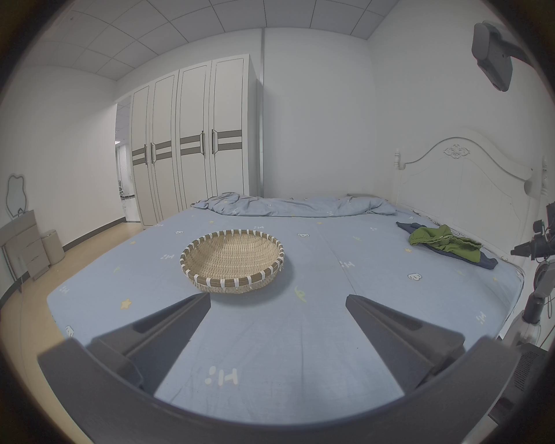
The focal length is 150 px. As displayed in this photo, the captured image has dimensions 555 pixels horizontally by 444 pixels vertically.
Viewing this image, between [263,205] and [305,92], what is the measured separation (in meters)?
1.66

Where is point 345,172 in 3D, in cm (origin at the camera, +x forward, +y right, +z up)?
(184.3, 86.9, 65.7)

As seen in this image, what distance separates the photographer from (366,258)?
47.0 centimetres

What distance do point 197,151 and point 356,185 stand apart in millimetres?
1985

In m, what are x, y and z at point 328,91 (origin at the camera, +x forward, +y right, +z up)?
(1.487, 0.623, 1.678)

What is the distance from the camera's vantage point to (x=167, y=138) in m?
1.24

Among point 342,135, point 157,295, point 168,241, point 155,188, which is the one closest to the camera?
point 157,295

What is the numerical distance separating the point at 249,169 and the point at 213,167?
36.4 centimetres

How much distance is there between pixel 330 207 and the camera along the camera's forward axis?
970 mm

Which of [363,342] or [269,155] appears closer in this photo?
[363,342]

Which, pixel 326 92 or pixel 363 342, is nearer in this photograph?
pixel 363 342

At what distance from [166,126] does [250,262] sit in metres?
1.78

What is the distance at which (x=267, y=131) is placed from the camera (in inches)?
66.97

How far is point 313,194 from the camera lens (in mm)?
1934

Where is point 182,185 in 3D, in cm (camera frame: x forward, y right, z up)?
(141.8, -105.1, 39.3)

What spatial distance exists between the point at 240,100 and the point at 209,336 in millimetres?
1661

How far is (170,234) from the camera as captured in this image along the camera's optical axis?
648 mm

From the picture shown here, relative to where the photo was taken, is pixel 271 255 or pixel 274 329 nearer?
pixel 274 329

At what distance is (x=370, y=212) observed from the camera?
3.367 feet

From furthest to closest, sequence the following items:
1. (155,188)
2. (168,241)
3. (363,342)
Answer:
(155,188)
(168,241)
(363,342)

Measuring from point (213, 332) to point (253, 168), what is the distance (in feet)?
5.28

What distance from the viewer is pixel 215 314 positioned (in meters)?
0.27

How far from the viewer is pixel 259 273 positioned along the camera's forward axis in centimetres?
29.4
